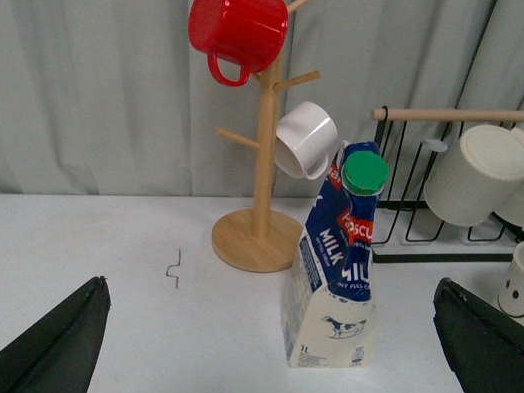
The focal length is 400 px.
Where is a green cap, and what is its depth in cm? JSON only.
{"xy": [366, 170], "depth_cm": 28.2}
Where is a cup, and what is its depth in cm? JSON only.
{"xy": [238, 23], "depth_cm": 35.3}
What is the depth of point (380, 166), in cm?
28.3
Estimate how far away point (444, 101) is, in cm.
52.9
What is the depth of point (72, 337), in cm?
8.0
